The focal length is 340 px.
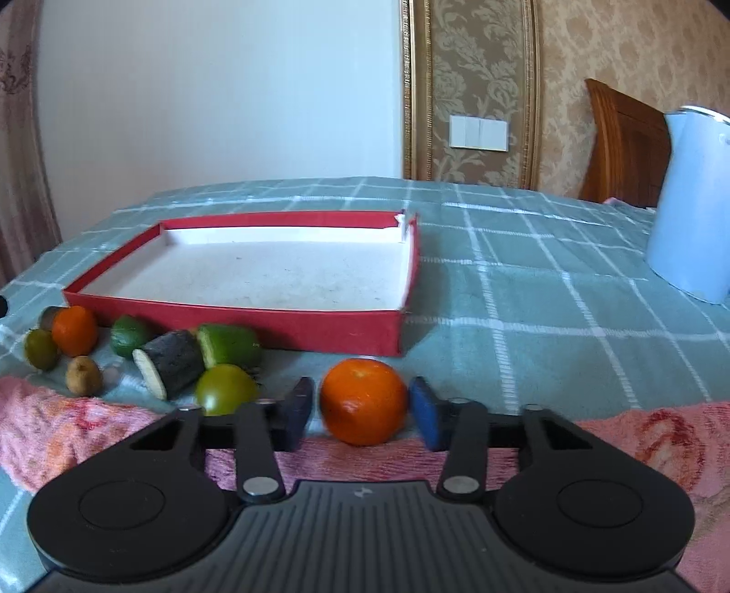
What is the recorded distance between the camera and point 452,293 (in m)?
0.273

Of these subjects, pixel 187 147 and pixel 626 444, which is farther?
pixel 187 147

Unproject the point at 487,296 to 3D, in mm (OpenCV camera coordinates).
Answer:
(103, -7, 268)

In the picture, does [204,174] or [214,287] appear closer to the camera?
[214,287]

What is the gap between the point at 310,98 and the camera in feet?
2.563

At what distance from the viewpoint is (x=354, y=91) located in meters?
0.782

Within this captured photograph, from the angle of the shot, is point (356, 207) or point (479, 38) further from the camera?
point (479, 38)

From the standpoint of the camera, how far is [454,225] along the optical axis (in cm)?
40.9

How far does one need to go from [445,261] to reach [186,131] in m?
0.856

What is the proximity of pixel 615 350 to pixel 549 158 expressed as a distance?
92.6cm

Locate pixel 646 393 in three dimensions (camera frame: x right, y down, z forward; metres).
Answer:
(0.187, 0.058, 0.160)

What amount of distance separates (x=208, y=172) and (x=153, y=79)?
1.164 ft

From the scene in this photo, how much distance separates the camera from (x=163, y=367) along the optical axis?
16.4 cm

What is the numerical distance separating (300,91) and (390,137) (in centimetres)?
27.8

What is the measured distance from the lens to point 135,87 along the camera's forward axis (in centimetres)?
67.5

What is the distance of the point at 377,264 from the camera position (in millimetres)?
312

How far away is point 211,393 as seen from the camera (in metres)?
0.149

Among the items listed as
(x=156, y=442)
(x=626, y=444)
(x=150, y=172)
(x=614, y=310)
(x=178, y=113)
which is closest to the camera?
(x=156, y=442)

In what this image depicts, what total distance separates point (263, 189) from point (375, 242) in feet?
1.216

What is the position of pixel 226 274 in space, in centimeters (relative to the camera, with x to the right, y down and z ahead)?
(-12.9, -2.9, 30.6)

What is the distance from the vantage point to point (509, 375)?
0.190 m

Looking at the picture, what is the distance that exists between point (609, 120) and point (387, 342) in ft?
3.544

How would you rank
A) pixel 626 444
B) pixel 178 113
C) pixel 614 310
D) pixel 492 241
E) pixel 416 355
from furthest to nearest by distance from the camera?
pixel 178 113, pixel 492 241, pixel 614 310, pixel 416 355, pixel 626 444
